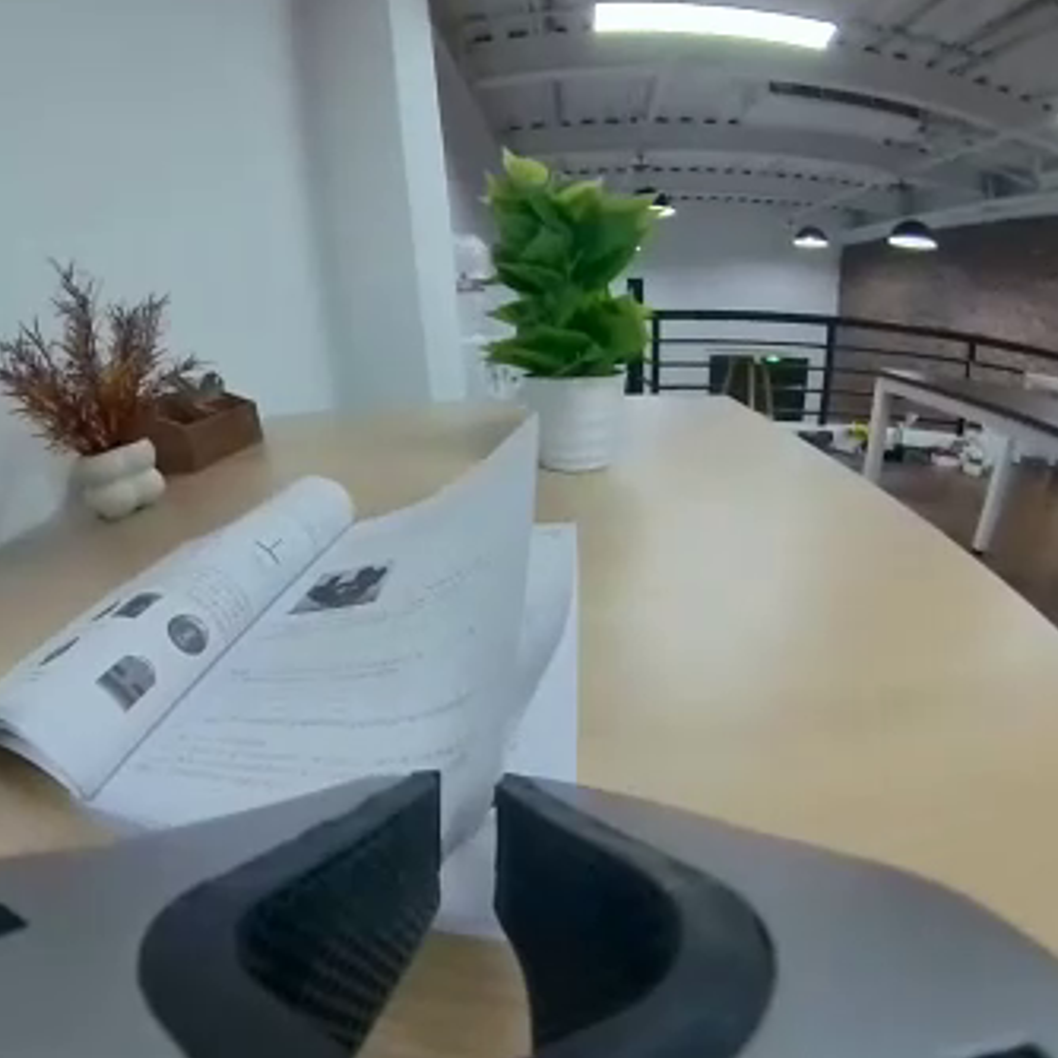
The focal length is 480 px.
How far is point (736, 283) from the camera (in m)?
4.403
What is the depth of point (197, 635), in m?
0.205
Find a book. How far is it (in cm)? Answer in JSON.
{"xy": [308, 644], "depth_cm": 22.7}
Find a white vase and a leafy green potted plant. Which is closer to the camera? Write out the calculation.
White vase: at (578, 410), depth ≈ 43.6 cm
Leafy green potted plant: at (562, 251), depth ≈ 36.1 cm
Depths: 36.1 < 43.6
Closer to the camera: leafy green potted plant
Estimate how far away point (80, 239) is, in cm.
54.7
